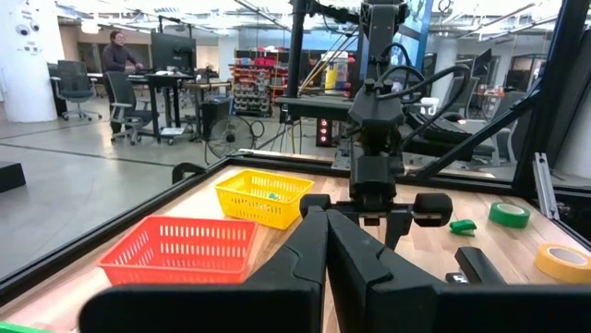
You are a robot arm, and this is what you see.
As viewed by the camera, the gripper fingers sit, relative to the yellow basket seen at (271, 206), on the right.
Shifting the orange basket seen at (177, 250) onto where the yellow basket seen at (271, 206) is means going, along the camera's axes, 124 mm to the right, 49 mm up and 98 mm forward.
